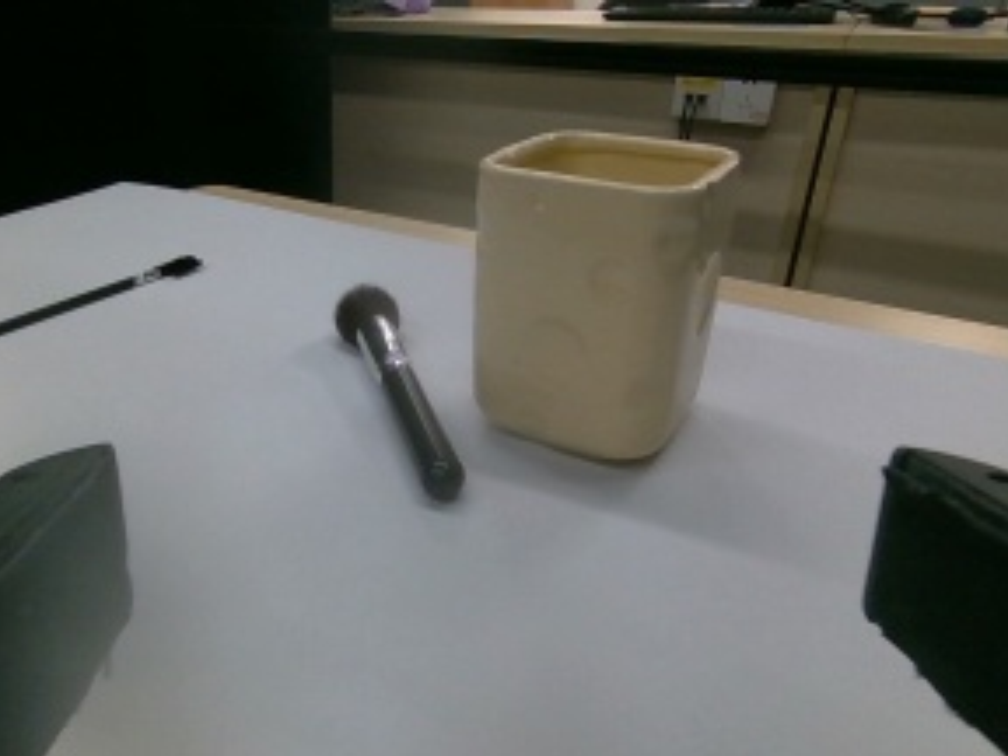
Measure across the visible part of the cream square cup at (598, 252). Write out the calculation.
Physical size ≈ 13.1 cm
Endpoints: (577, 448), (612, 135)
Apparent size = √((612 - 577)² + (448 - 135)²) = 315 px
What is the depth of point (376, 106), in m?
1.743
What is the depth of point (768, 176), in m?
1.393
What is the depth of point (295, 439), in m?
0.319
